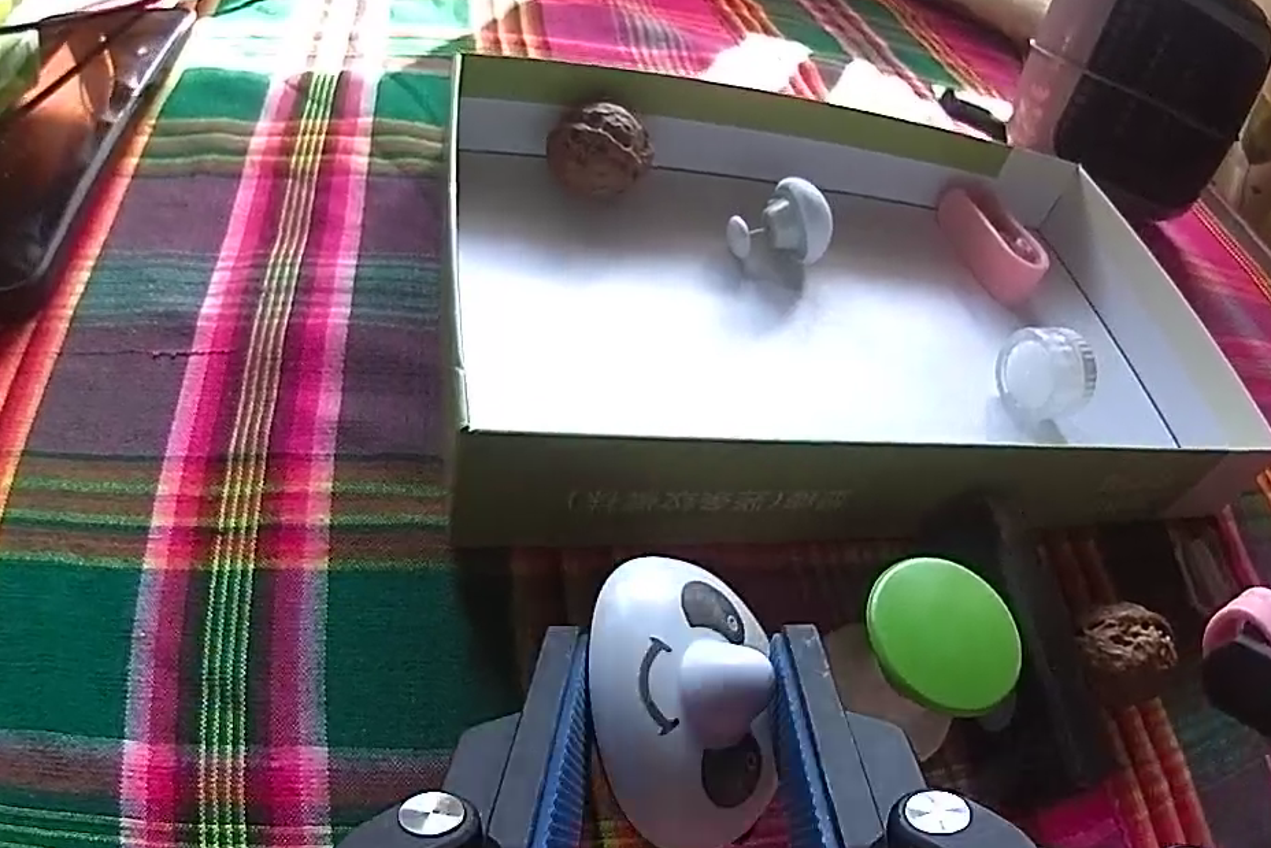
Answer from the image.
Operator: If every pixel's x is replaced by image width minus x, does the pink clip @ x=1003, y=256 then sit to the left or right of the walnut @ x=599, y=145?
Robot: left
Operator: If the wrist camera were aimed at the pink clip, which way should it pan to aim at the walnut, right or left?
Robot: left
